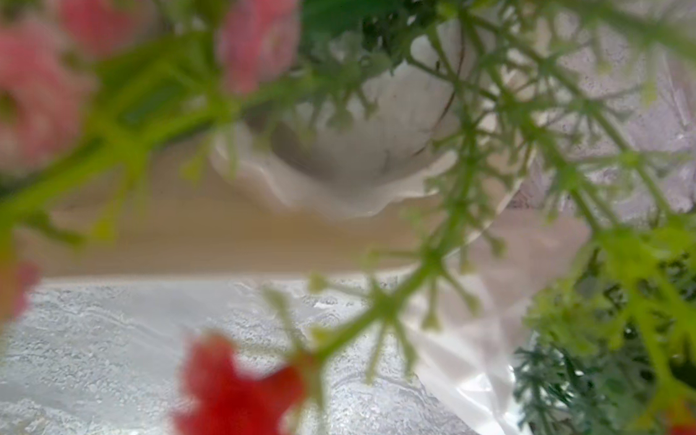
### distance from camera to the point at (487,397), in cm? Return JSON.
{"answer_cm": 13.7}

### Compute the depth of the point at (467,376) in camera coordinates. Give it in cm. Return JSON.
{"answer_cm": 14.2}

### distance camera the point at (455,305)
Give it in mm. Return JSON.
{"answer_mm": 152}

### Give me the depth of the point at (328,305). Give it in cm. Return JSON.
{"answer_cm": 18.9}

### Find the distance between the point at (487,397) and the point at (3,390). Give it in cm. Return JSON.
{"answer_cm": 18.2}

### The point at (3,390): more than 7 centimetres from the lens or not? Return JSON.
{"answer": true}

